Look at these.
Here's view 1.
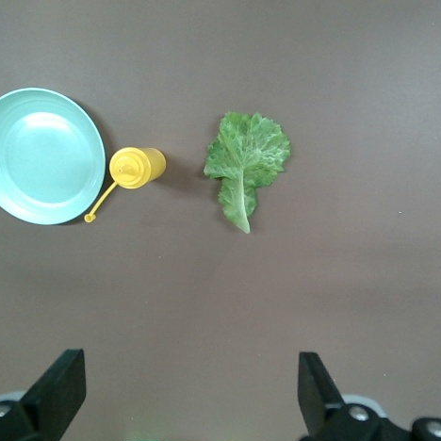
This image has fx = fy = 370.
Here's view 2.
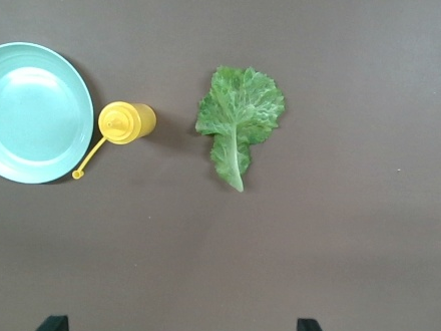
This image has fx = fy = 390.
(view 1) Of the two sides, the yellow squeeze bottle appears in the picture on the left.
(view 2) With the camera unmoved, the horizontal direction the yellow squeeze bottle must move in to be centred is right.
